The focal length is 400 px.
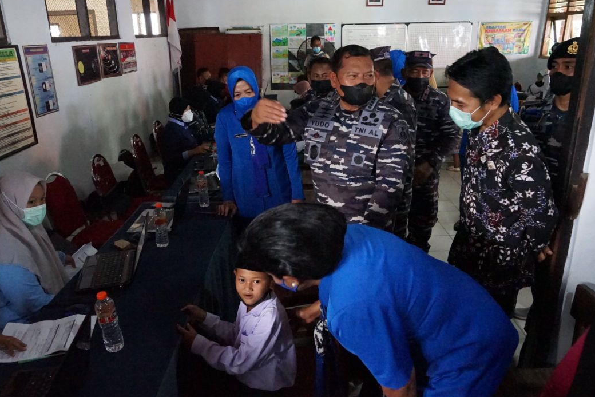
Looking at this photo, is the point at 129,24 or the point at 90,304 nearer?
the point at 90,304

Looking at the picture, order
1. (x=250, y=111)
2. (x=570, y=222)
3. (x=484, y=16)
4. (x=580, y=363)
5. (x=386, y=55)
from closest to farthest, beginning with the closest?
(x=580, y=363) < (x=570, y=222) < (x=250, y=111) < (x=386, y=55) < (x=484, y=16)

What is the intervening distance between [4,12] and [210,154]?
6.16 feet

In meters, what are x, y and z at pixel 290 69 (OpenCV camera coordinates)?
(-0.13, -2.33, 7.23)

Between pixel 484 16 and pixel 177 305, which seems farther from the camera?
pixel 484 16

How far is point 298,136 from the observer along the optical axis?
79.2 inches

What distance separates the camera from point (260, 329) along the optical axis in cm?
152

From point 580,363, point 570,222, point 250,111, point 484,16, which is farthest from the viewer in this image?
point 484,16

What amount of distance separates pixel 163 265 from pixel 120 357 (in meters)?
0.58

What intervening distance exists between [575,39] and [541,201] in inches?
45.0

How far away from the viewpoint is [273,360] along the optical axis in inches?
61.4

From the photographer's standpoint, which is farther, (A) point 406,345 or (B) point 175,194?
(B) point 175,194

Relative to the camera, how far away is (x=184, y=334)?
4.87ft

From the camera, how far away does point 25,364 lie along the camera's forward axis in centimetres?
135

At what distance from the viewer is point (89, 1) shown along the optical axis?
420cm

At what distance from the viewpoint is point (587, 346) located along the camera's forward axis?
0.87 metres

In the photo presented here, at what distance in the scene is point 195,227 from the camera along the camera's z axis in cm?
229

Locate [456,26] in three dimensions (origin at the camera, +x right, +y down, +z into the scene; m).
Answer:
(2.78, -3.01, 7.02)

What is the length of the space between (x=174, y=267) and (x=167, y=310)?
32cm

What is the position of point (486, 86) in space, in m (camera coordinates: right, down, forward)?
(0.70, -0.42, 1.51)

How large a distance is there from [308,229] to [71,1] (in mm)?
4141

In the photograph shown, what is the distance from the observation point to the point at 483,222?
65.4 inches

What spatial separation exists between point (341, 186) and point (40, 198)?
4.66ft
